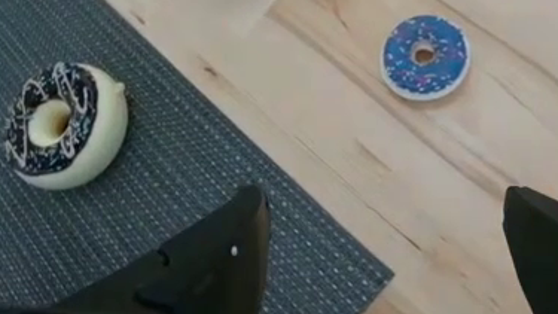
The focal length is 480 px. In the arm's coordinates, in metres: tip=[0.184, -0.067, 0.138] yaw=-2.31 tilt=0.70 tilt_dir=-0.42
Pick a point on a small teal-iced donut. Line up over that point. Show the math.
Small teal-iced donut: pixel (424, 54)
Where the gripper would land: (437, 241)
Gap right in the image ≈ -0.001 m
Gap up in the image ≈ 0.101 m
Image right, in the arm's axes = (cos(yaw), sin(yaw)) = (cos(-2.31), sin(-2.31)) = (-0.674, -0.739)
Image up, in the arm's axes = (-sin(yaw), cos(yaw)) = (0.739, -0.674)
Move = gap right × image right + gap up × image up = -0.001 × (-0.674, -0.739) + 0.101 × (0.739, -0.674) = (0.075, -0.067) m
New position = tip + move = (0.184, -0.067) + (0.075, -0.067) = (0.259, -0.134) m
Length of the move = √(0.075² + (-0.067)²) = 0.101 m
Lined up before the move (within 0.02 m)? 0.101 ≥ 0.02, so no
